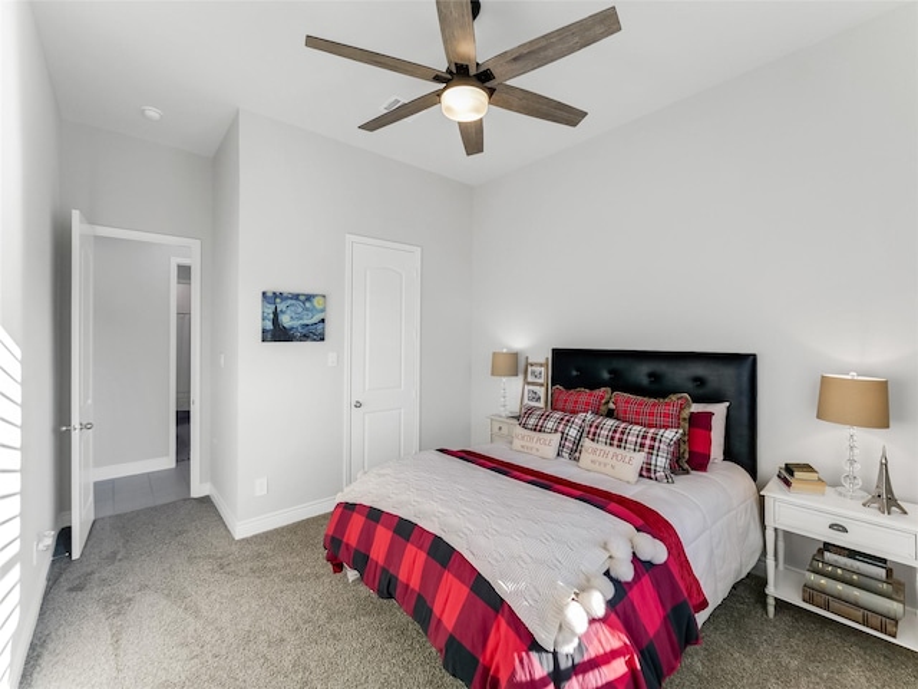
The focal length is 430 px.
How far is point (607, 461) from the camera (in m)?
2.336
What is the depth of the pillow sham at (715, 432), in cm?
259.8
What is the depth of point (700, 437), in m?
2.482
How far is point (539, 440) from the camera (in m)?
2.735
